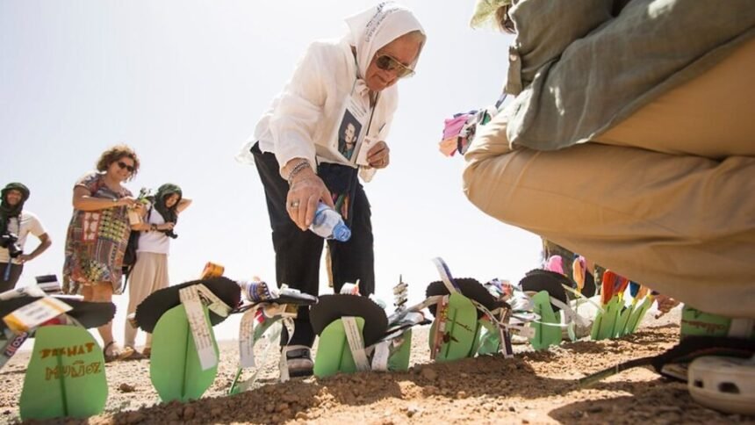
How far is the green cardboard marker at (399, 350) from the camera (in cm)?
158.1
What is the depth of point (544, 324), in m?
2.207
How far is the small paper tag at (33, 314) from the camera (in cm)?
103.1
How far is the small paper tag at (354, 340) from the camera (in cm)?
147.0
